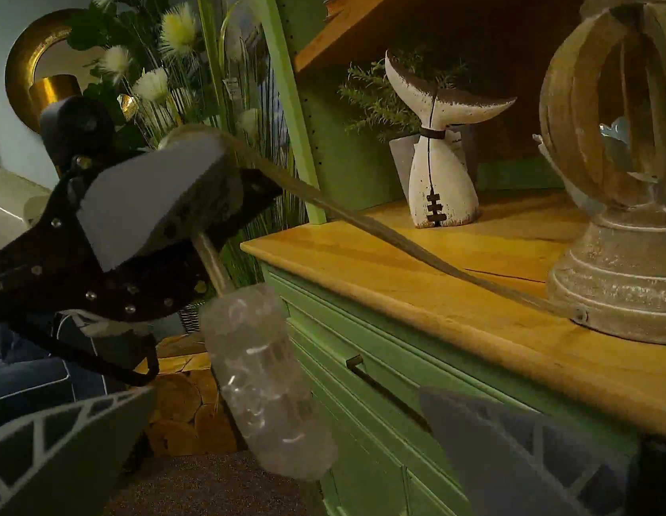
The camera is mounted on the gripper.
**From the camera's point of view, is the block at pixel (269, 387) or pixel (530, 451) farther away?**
The block at pixel (269, 387)

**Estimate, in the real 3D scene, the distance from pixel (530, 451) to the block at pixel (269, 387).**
2.7 inches

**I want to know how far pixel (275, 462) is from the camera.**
4.4 inches

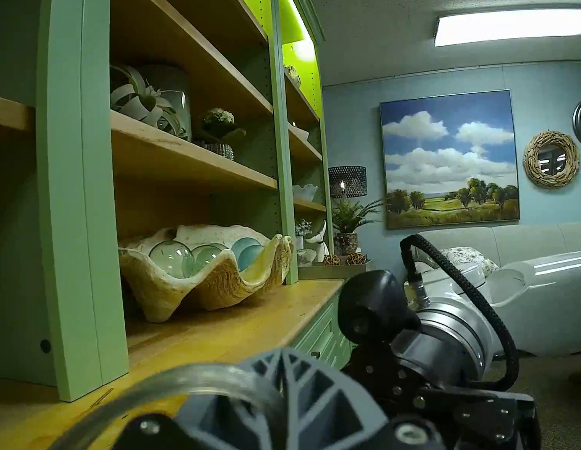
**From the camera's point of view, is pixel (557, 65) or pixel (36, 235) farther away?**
Pixel (557, 65)

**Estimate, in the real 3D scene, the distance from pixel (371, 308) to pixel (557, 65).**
159.4 inches

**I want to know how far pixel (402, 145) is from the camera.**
134.4 inches

